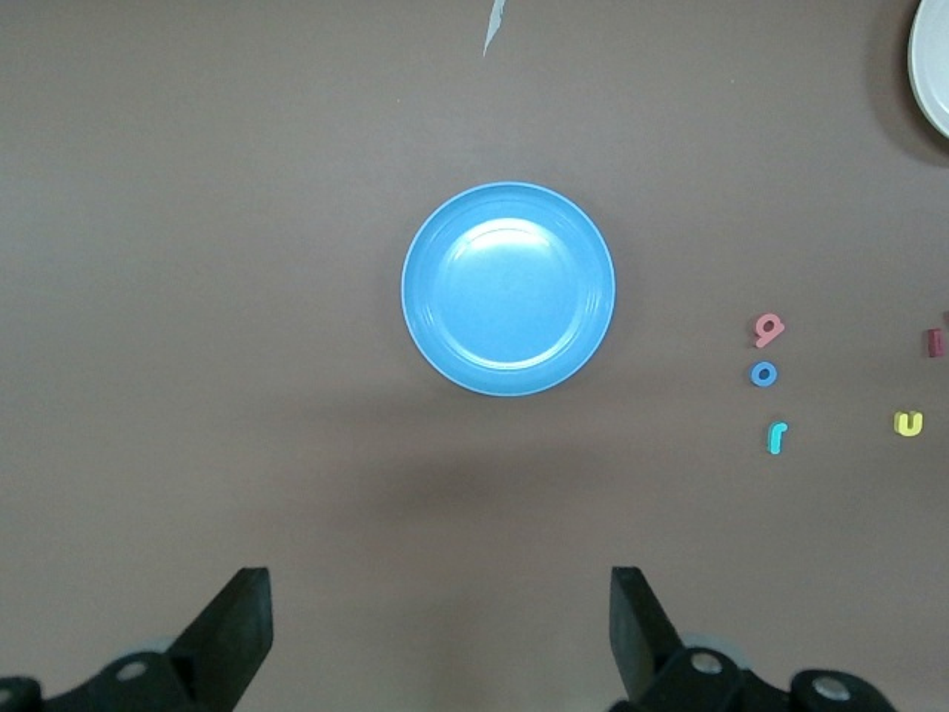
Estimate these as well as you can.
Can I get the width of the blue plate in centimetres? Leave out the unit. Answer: 20.0
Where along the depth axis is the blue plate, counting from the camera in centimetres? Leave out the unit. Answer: 55.1
